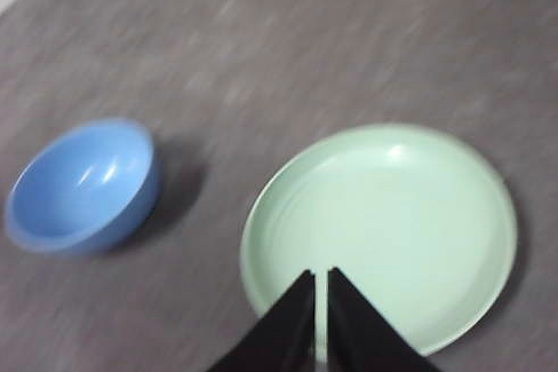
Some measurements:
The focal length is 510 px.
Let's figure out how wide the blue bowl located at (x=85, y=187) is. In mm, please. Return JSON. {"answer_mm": 136}
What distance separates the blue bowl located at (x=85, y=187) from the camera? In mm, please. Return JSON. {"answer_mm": 510}
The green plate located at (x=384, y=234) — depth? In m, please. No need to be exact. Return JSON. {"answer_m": 0.40}
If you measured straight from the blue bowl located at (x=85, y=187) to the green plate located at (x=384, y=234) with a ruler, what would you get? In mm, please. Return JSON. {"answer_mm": 304}
